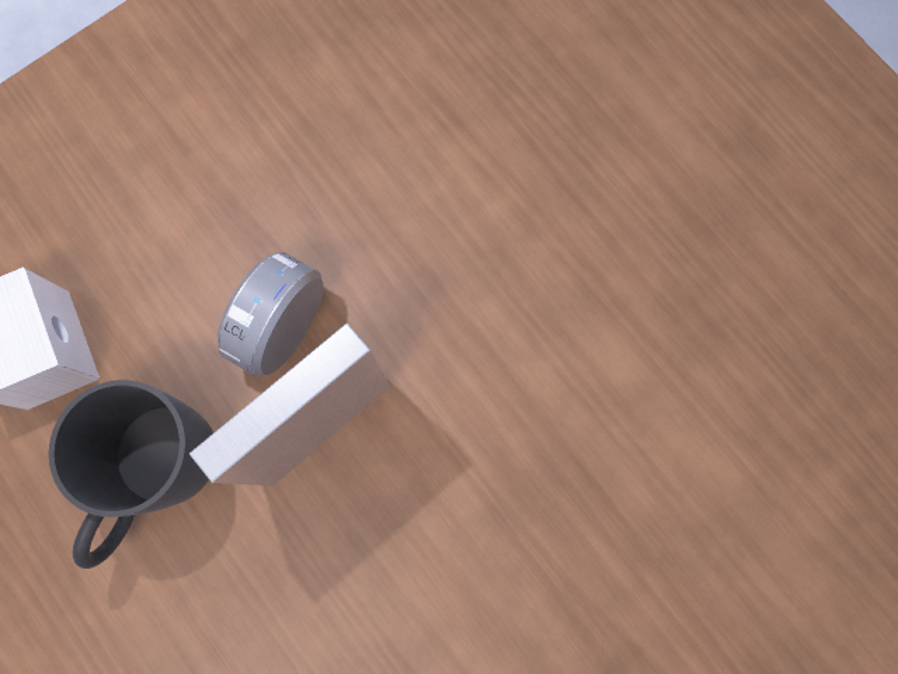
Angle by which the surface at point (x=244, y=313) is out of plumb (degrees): 74 deg
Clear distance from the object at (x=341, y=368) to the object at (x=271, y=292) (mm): 37mm
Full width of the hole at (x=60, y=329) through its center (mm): 20mm
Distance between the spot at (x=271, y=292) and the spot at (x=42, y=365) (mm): 162mm
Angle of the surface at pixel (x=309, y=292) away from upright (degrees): 0 deg
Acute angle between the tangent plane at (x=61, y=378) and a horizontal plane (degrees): 90 deg
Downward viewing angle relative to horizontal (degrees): 78 deg
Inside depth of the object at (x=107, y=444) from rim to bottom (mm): 82mm
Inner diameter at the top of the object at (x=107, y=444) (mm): 78mm
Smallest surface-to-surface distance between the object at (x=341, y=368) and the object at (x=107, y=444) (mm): 23mm
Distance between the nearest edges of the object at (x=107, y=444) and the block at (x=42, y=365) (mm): 36mm
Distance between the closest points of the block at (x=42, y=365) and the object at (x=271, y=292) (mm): 103mm
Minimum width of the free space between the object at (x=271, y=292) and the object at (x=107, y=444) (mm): 40mm
